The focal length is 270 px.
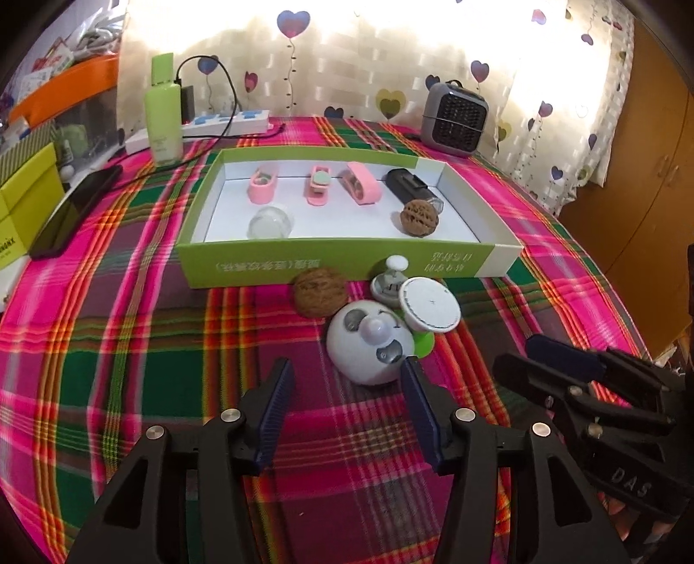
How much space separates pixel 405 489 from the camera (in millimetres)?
96

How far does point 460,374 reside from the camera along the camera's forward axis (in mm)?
139

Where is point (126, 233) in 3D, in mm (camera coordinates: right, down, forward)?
(-192, -54, 171)

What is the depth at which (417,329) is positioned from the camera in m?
0.121

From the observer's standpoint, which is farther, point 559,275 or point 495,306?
point 559,275

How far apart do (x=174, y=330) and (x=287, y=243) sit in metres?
0.082

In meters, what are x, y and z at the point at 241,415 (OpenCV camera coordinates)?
(-0.034, 0.039, 0.075)

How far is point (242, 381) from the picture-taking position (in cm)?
11.9

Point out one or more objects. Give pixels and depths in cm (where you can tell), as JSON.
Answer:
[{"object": "wooden cabinet", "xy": [642, 195]}, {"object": "small white knob", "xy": [391, 278], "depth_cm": 15.2}, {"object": "grey fan heater", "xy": [456, 117], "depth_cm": 35.5}, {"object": "phone", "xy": [74, 213]}, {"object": "walnut", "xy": [419, 217], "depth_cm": 19.4}, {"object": "green bottle", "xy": [164, 117], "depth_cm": 21.0}]

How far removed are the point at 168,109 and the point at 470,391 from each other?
0.402m

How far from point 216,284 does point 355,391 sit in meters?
0.101

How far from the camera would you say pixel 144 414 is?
9.5 centimetres

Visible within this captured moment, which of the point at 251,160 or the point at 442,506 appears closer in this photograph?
the point at 442,506

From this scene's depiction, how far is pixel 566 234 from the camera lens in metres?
0.310

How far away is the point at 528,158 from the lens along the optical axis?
2.203ft

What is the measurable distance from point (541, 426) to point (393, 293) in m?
0.106

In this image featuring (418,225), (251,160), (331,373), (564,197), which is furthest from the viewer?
(564,197)

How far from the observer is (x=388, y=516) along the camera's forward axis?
3.39 inches
